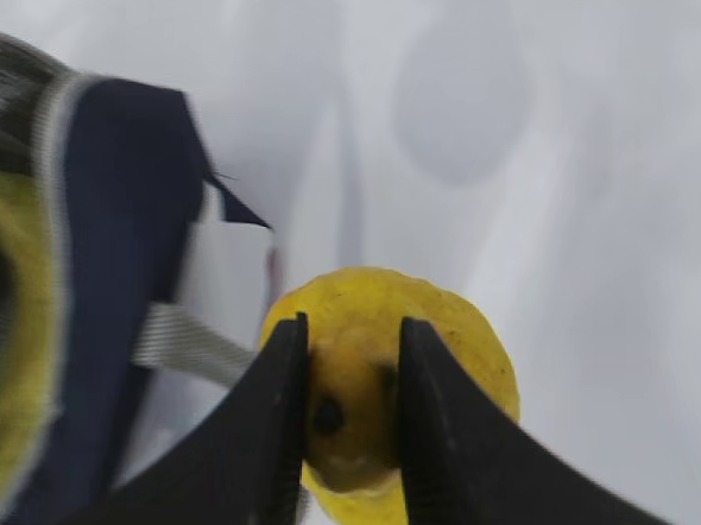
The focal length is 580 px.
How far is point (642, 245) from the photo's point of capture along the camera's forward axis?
12.98 inches

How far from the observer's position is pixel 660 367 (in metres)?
0.322

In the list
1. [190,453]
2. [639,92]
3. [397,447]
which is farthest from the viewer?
[639,92]

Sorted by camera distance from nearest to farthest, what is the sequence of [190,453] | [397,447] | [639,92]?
[190,453] → [397,447] → [639,92]

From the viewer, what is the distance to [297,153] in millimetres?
369

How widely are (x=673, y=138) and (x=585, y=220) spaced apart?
0.225 feet

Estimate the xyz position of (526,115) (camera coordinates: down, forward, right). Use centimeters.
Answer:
(-8.9, 34.9, 10.7)

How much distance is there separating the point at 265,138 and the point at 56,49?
6.61 inches

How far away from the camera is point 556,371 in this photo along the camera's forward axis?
33.0 centimetres

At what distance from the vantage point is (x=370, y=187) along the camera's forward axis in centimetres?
36.0

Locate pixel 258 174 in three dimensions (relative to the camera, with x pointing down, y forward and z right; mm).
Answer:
(-57, 372, -59)

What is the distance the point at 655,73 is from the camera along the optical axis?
1.110 feet

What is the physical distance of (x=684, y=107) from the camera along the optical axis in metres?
0.334

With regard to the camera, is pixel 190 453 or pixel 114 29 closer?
pixel 190 453

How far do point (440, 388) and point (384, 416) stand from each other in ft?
0.082

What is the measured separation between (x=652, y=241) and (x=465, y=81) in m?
0.144

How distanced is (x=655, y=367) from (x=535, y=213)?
10.6 centimetres

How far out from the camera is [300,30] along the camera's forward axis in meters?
0.379

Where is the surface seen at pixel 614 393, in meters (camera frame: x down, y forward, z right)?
(0.072, 0.324, 0.145)

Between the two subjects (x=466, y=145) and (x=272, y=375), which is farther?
(x=466, y=145)

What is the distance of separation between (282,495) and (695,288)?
0.314 metres

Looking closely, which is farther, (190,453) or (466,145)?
(466,145)

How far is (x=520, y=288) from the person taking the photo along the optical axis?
0.338 m
